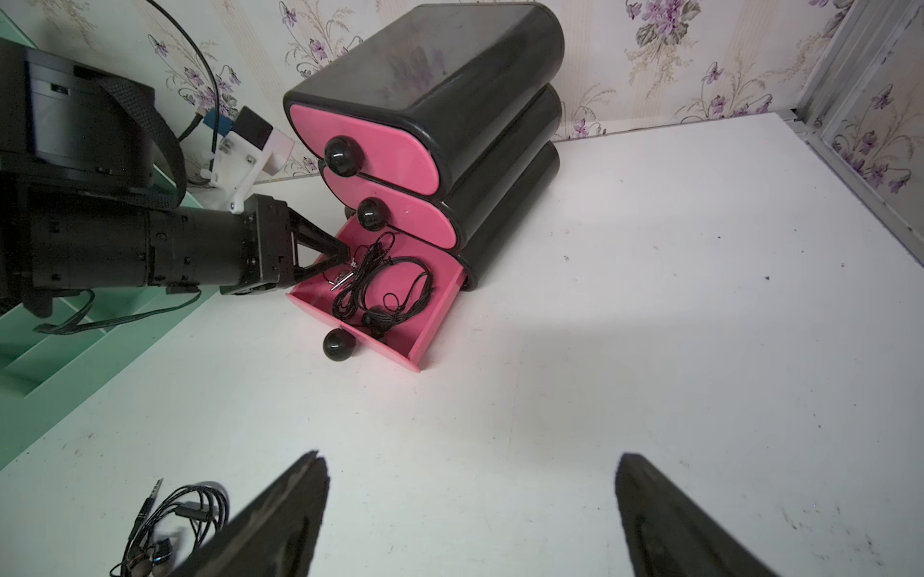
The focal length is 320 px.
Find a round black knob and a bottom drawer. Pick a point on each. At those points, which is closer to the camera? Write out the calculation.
Round black knob: at (344, 159), depth ≈ 25.8 cm
Bottom drawer: at (313, 299), depth ≈ 37.1 cm
Comparison: 25.8 < 37.1
Closer to the camera: round black knob
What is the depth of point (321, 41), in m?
0.446
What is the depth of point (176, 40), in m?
0.457
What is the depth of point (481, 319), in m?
0.334
